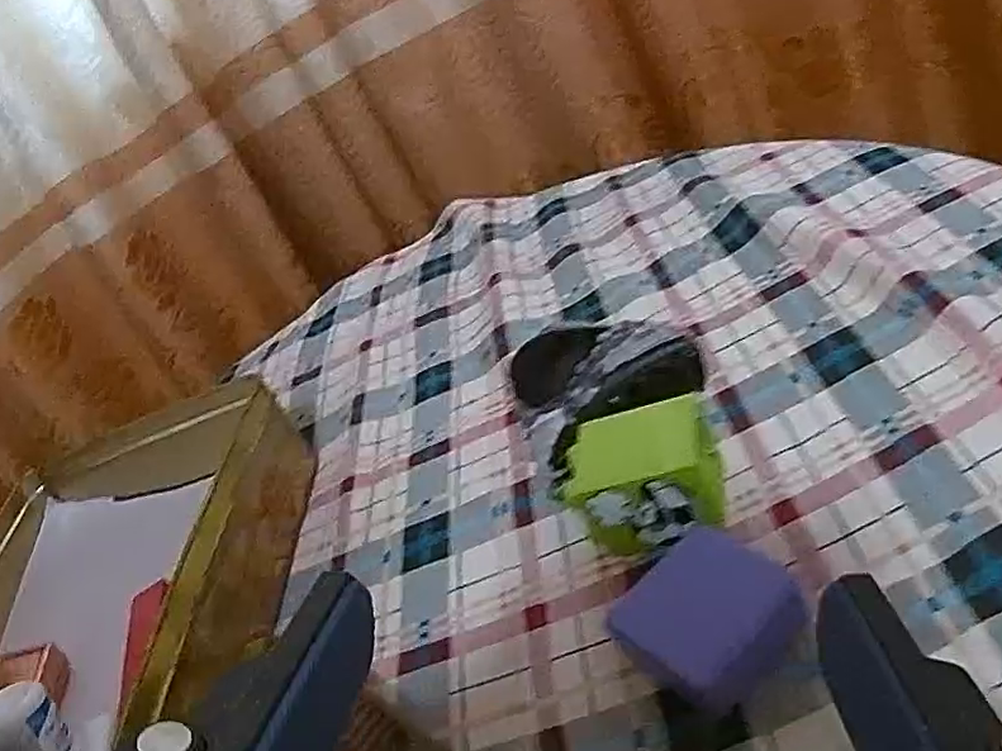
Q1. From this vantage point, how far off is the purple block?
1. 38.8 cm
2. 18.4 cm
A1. 2

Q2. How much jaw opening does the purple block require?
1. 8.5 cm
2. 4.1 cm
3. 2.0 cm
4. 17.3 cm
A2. 2

